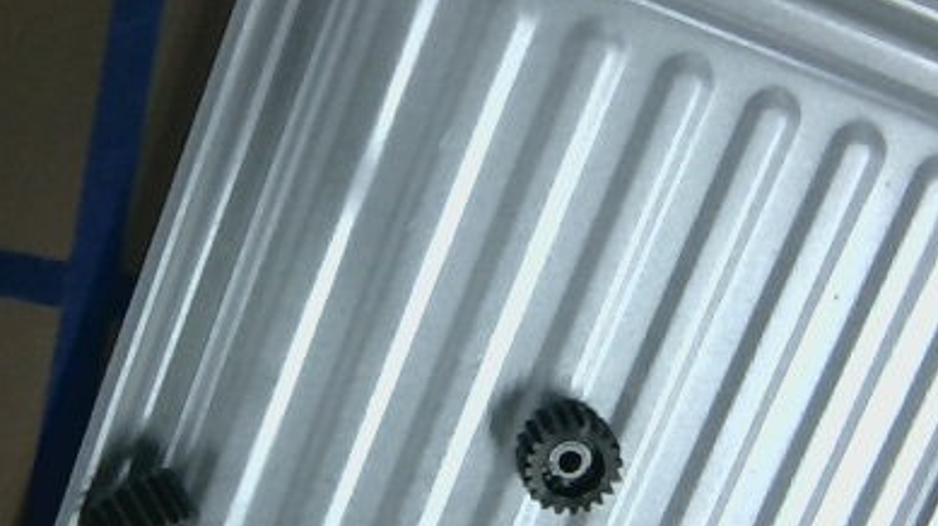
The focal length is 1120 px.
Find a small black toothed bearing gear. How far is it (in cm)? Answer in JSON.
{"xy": [570, 452], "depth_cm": 23.7}
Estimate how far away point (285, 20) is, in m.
0.222
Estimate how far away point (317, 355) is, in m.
0.236
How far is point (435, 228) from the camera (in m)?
0.232
